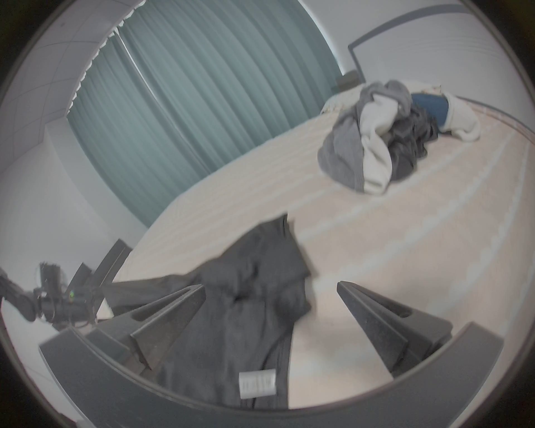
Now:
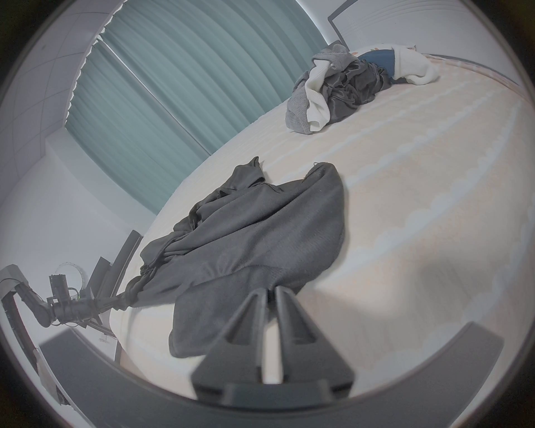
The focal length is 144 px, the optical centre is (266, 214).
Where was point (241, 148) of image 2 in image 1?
[251, 180]
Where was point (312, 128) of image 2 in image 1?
[367, 186]
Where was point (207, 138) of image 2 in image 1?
[208, 154]
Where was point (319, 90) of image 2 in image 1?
[382, 138]
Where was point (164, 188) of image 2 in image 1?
[156, 200]
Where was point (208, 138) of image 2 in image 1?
[208, 154]
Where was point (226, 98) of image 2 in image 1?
[233, 115]
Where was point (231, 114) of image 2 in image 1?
[236, 133]
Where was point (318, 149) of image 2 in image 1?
[387, 230]
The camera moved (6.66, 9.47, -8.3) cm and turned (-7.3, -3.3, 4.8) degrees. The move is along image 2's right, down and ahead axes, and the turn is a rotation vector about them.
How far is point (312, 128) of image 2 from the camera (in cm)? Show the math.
Match in image 1: (367, 186)
Lens distortion: too large to triangulate
Depth by eye ≈ 25.3 cm
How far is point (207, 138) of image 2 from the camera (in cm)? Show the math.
Match in image 1: (208, 154)
Lens distortion: too large to triangulate
Depth by eye ≈ 145.8 cm
